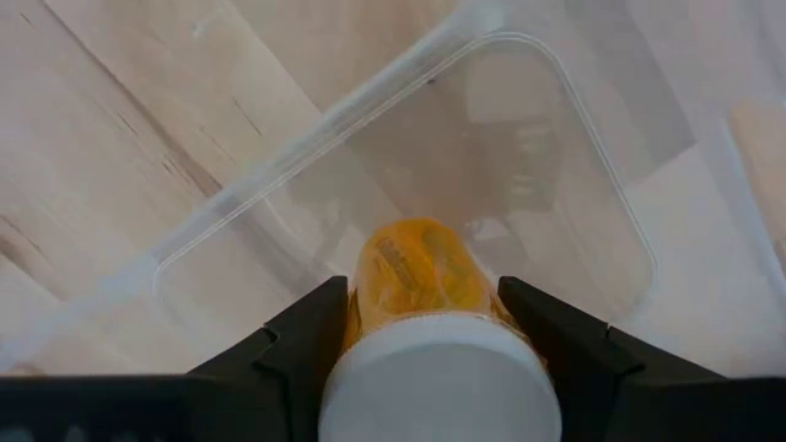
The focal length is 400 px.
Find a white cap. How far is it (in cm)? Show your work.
Position in the image: (440, 379)
Edges: (329, 377), (548, 377)
Size in pixels = 548 - 329 = 219 px
Real size ≈ 3.9 cm
Distance = focal length · real size / size in pixels = 400 · 3.9 / 219 = 7.1 cm
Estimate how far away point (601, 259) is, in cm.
14.6
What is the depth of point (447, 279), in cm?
8.7
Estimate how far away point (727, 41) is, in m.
0.12
